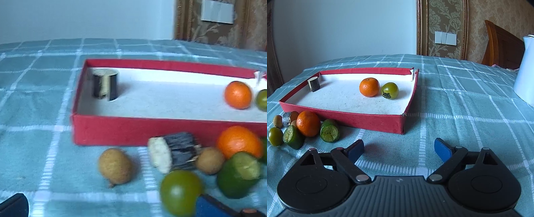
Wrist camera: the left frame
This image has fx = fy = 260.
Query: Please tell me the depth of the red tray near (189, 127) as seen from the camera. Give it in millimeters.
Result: approximately 236 millimeters
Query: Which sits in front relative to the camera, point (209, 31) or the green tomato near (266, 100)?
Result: the green tomato near (266, 100)
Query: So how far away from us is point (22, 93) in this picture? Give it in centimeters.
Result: approximately 34.1 centimeters
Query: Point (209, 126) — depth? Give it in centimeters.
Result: approximately 23.6 centimeters
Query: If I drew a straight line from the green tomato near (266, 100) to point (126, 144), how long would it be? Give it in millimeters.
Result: approximately 225 millimeters
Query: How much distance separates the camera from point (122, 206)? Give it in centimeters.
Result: approximately 17.8 centimeters
